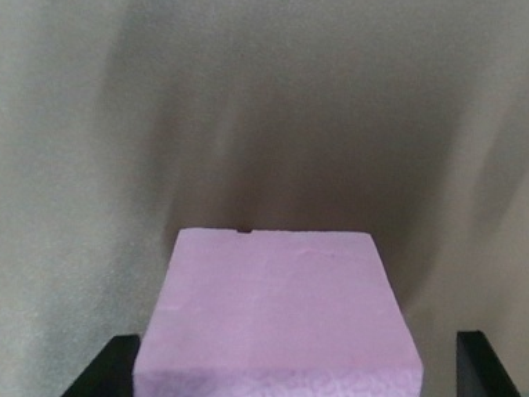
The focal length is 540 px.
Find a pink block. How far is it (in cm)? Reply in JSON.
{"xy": [279, 364], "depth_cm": 10.9}
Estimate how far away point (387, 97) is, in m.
0.16
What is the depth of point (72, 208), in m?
0.16
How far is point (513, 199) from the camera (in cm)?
17.6
